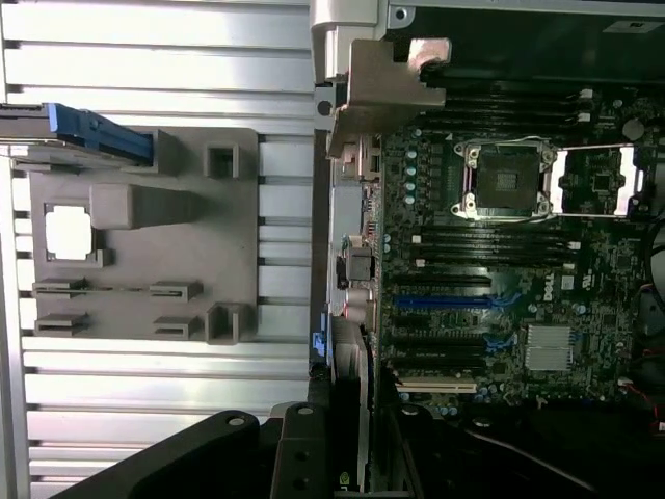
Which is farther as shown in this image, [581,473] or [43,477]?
[43,477]

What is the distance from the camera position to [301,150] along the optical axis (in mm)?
397

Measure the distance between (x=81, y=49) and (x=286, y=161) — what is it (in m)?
0.222

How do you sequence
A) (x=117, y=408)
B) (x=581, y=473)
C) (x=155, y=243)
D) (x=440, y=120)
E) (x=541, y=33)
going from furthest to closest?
1. (x=117, y=408)
2. (x=155, y=243)
3. (x=440, y=120)
4. (x=541, y=33)
5. (x=581, y=473)

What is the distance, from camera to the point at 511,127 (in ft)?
1.232

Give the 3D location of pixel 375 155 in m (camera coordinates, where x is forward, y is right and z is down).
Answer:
(0.136, 0.015, -0.033)

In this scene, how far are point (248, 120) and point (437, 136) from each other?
0.591ft

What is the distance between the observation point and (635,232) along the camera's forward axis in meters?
0.390

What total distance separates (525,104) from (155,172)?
1.108 feet

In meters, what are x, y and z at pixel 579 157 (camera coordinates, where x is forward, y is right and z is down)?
(0.379, 0.231, -0.091)

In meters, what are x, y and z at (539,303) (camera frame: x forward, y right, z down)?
(0.396, 0.202, 0.047)

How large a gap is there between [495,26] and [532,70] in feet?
0.391

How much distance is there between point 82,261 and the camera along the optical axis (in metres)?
0.388

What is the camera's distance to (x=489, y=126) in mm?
375

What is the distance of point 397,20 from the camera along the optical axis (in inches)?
8.92

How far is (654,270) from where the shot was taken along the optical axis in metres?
0.405

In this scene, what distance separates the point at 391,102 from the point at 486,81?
318 millimetres

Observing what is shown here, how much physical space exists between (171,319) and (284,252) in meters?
0.128

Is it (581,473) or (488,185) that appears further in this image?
(488,185)

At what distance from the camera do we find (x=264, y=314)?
0.415 meters

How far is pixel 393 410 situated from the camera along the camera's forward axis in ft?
0.358

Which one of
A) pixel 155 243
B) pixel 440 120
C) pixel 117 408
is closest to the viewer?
pixel 440 120

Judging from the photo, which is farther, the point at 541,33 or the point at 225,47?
the point at 225,47
